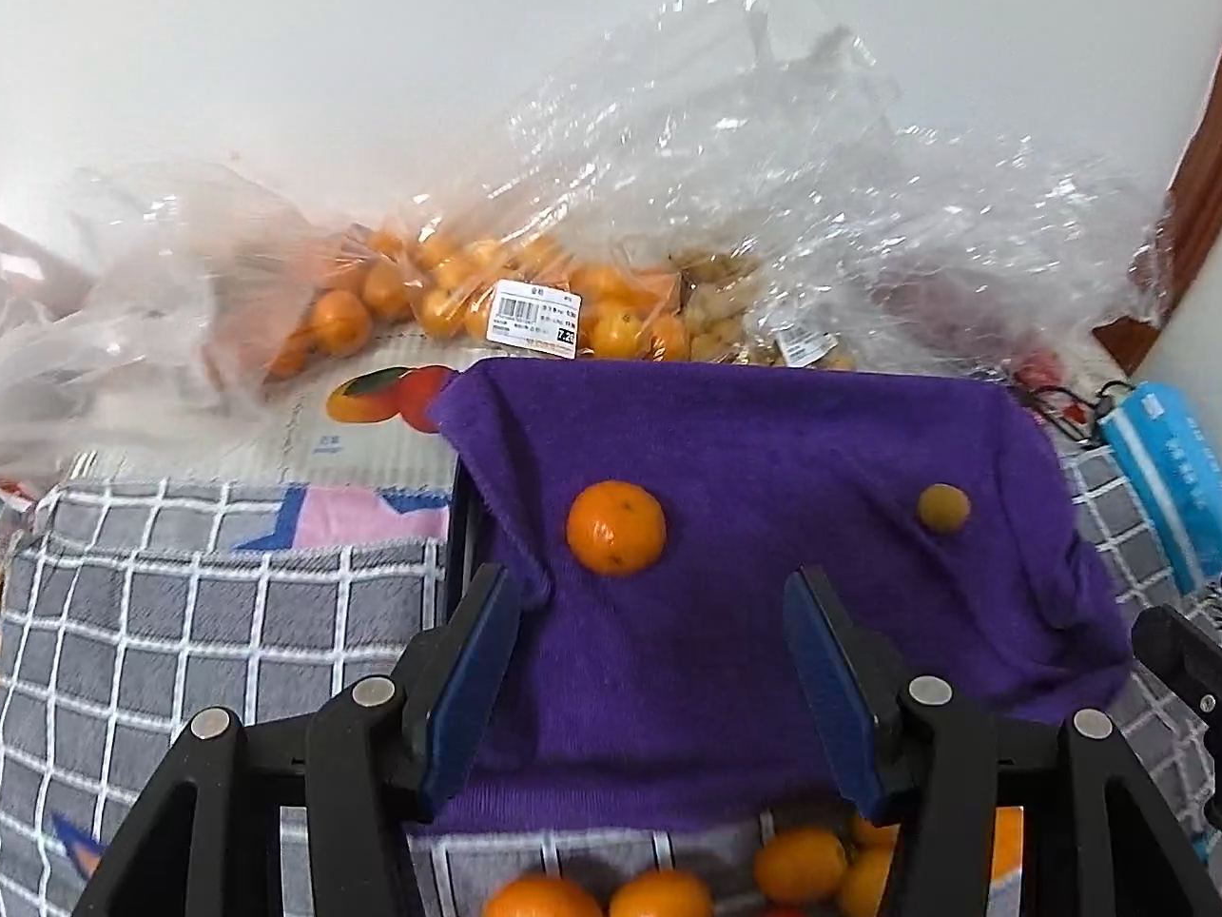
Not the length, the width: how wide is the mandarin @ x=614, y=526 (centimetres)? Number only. 4.4
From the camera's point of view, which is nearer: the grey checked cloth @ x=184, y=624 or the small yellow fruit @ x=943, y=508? grey checked cloth
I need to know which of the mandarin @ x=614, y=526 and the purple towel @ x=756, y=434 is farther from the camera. purple towel
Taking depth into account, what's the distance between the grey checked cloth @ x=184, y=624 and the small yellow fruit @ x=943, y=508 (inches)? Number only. 15.1
